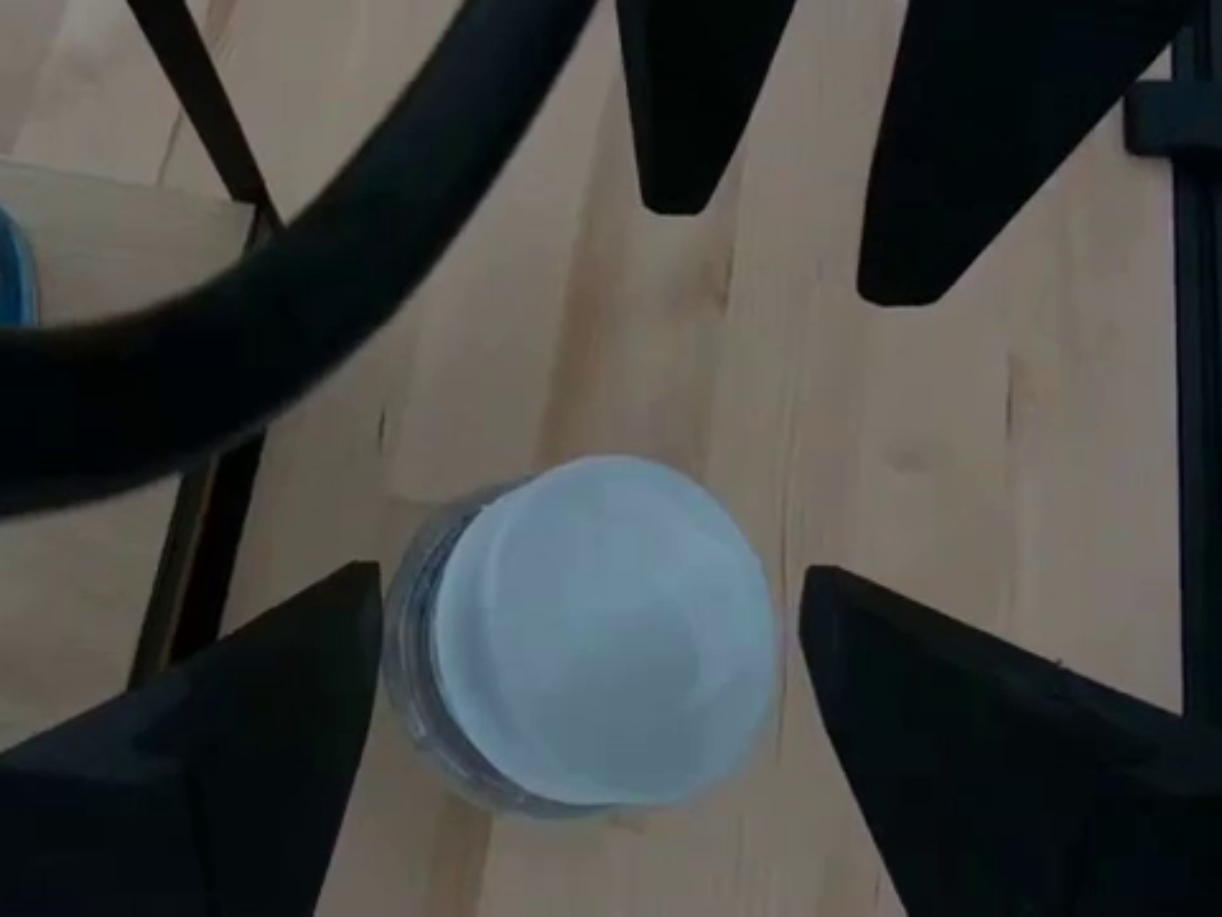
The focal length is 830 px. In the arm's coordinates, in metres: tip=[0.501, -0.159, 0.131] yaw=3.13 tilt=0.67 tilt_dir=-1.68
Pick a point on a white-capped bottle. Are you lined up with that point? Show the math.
White-capped bottle: pixel (586, 668)
Where the gripper would land if lowered straight down: (598, 617)
Error right in the image ≈ -0.002 m
Error up in the image ≈ -0.007 m
Image right, in the arm's axes = (cos(yaw), sin(yaw)) = (cos(3.13), sin(3.13)) = (-1.000, 0.012)
Image up, in the arm's axes = (-sin(yaw), cos(yaw)) = (-0.012, -1.000)
Move = error right × image right + error up × image up = -0.002 × (-1.000, 0.012) + (-0.007) × (-0.012, -1.000) = (0.002, 0.007) m
Target = tip + move = (0.501, -0.159) + (0.002, 0.007) = (0.503, -0.152) m
Distance to move = √(0.002² + 0.007²) = 0.007 m
Lined up (within 0.02 m)? 0.007 < 0.02, so yes
